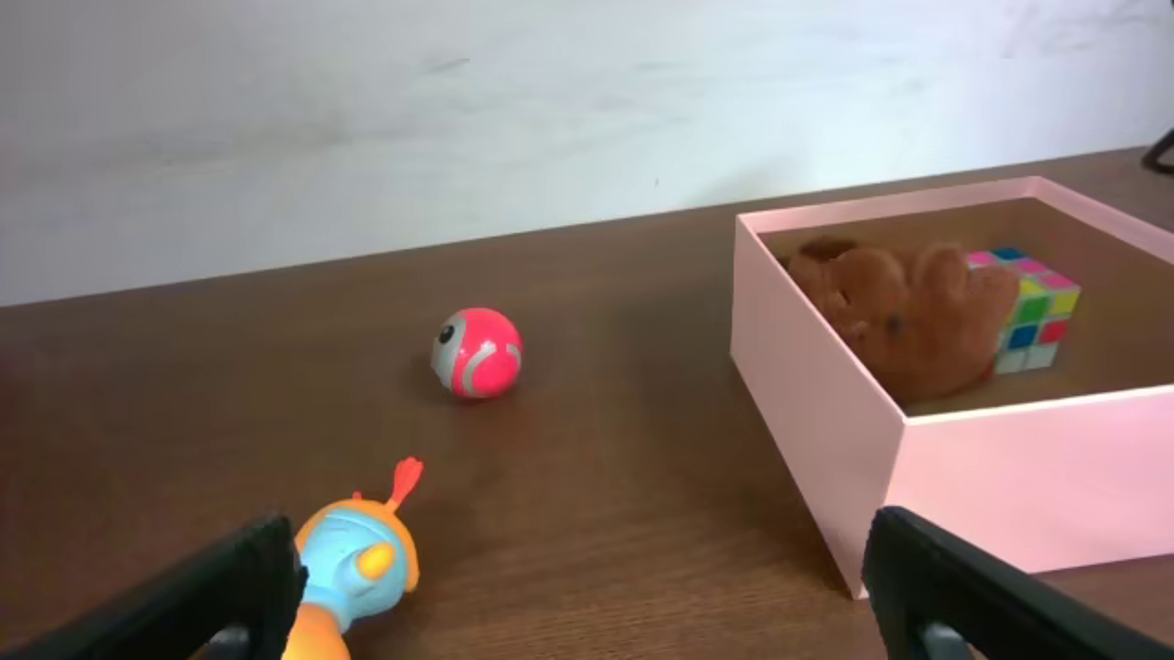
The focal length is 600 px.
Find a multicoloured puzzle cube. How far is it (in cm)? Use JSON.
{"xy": [1050, 292], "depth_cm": 33.0}
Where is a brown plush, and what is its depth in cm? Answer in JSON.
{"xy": [914, 310], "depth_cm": 32.0}
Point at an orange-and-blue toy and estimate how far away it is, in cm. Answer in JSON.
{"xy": [356, 547], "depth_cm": 24.8}
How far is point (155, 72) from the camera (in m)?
0.510
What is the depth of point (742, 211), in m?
0.613
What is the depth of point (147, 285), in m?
0.607
